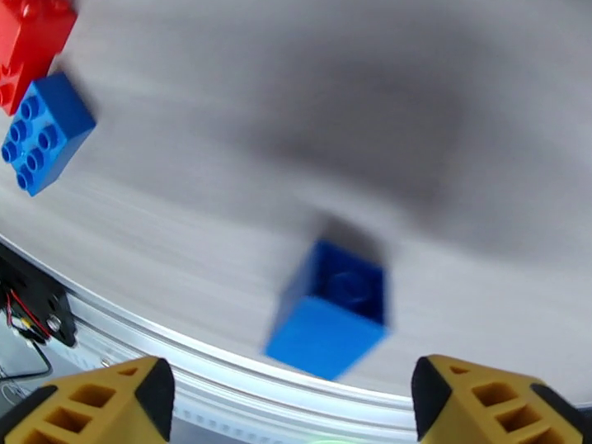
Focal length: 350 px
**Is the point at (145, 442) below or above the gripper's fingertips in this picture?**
below

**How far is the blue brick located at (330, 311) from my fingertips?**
around 23 mm

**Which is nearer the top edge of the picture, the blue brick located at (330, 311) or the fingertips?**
the blue brick located at (330, 311)

